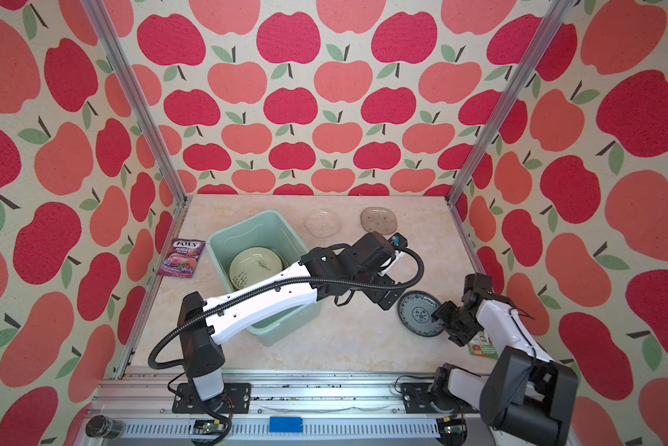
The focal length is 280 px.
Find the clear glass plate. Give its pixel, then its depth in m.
(321, 220), 1.154 m
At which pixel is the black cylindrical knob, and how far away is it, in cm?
(96, 426), 63.2 cm
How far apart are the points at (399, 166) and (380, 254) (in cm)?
75.5
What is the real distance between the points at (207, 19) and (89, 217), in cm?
62.4
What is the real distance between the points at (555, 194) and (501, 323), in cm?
46.8
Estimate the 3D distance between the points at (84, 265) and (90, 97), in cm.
43.0
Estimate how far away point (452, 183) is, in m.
1.222
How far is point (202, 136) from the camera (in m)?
1.051
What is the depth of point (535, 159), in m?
0.823
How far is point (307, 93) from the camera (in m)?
0.943
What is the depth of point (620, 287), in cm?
59.9
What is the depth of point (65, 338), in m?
0.667
